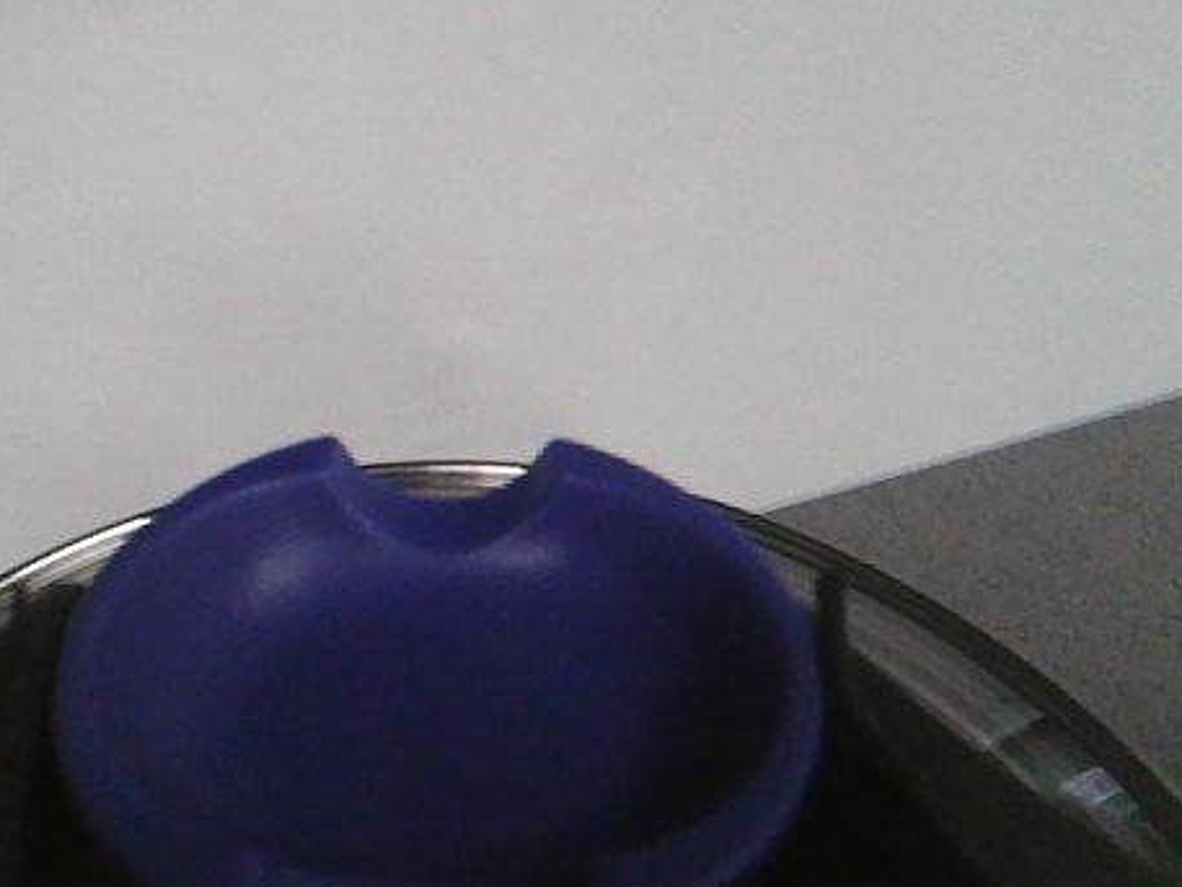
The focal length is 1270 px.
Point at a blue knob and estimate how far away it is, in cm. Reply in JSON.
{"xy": [420, 740], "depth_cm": 9.8}
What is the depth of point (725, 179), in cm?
44.9
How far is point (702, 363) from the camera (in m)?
0.479
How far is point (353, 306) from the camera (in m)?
0.405
